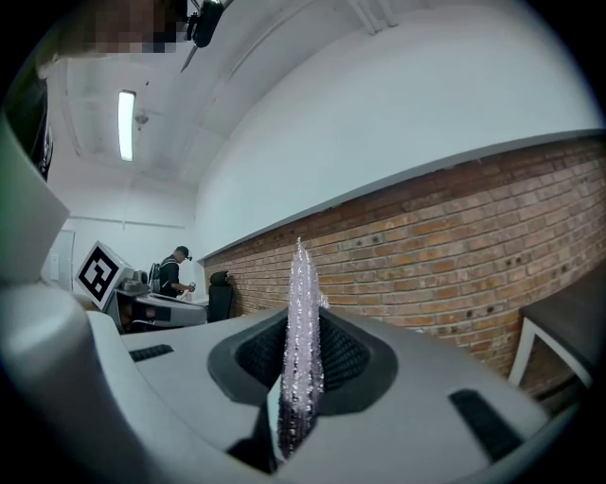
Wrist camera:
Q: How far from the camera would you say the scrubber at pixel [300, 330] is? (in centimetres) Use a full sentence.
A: The camera sees the scrubber at pixel [300, 330] at a depth of 7 cm.
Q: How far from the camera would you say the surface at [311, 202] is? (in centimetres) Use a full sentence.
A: The camera sees the surface at [311, 202] at a depth of 74 cm.
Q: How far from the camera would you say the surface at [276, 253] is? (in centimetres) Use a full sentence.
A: The camera sees the surface at [276, 253] at a depth of 110 cm.
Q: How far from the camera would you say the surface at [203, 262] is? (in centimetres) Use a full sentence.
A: The camera sees the surface at [203, 262] at a depth of 253 cm.
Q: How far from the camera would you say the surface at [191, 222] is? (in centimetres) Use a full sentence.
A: The camera sees the surface at [191, 222] at a depth of 262 cm.
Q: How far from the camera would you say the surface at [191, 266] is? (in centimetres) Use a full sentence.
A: The camera sees the surface at [191, 266] at a depth of 238 cm.
